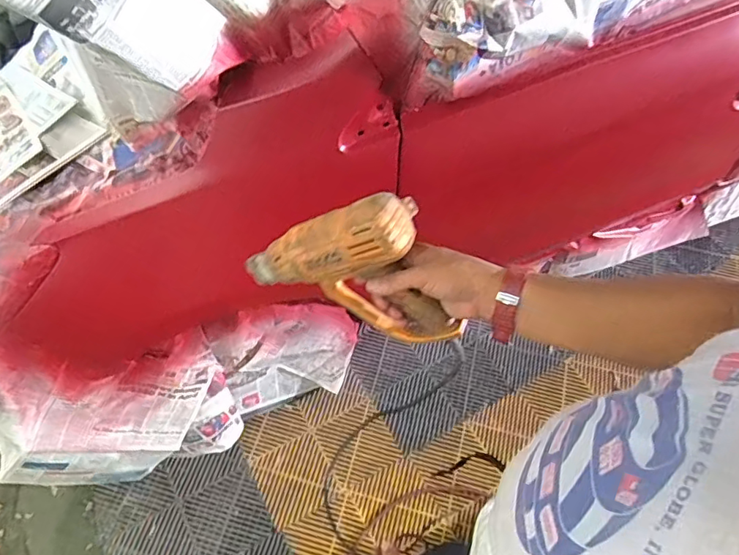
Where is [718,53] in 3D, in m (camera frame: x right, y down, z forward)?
(0.706, -0.452, 1.061)

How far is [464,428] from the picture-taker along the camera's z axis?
1555mm

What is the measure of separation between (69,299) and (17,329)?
92mm

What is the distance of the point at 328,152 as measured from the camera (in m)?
0.877

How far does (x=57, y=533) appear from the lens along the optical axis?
54.07 inches

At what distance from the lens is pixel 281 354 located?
1.236 m

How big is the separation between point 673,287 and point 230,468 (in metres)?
1.279

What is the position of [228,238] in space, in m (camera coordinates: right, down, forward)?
(-0.251, -0.070, 0.936)

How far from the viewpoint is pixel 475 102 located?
3.003 ft

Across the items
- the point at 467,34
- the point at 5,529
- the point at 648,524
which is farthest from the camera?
the point at 5,529

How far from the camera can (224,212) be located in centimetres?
89.0

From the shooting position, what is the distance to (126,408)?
1.120 meters

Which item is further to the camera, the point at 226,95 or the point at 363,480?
the point at 363,480

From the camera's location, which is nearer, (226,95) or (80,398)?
(226,95)

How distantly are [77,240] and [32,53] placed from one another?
51.1 centimetres

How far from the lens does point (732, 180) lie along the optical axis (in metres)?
1.525

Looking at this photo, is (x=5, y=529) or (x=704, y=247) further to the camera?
(x=704, y=247)

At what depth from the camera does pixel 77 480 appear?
4.237 ft

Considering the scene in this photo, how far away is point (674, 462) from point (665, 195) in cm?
139.0

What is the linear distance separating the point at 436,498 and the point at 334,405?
38.6cm

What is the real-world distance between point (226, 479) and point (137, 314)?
2.163ft

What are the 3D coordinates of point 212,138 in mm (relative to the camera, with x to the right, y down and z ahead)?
(-244, -216, 815)

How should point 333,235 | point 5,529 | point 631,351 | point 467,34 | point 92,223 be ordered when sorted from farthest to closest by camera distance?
1. point 5,529
2. point 92,223
3. point 467,34
4. point 333,235
5. point 631,351
